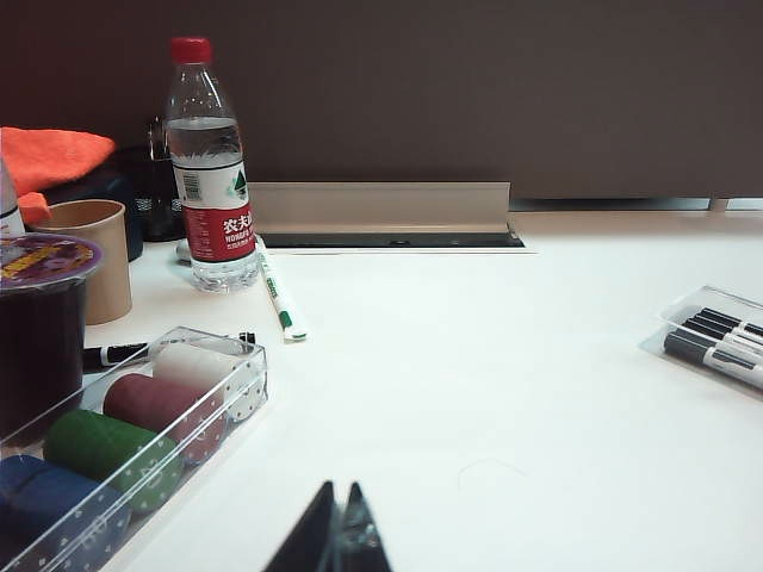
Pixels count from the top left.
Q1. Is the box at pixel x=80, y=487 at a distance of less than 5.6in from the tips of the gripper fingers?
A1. No.

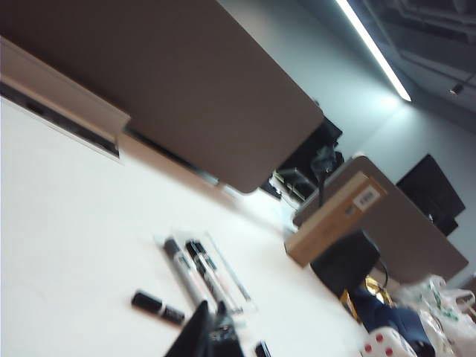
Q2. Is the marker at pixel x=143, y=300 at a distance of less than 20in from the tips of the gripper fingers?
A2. Yes.

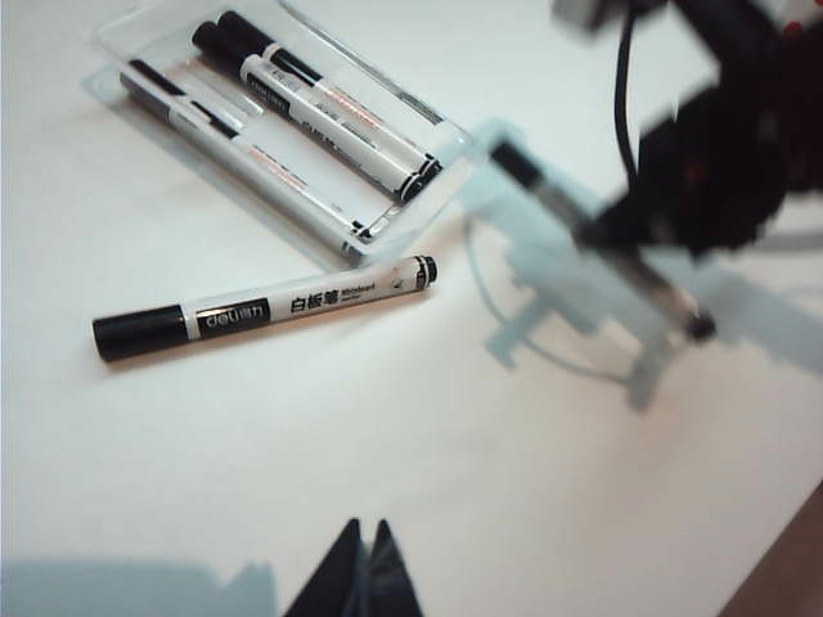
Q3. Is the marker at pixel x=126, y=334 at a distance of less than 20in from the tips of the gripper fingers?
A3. Yes.

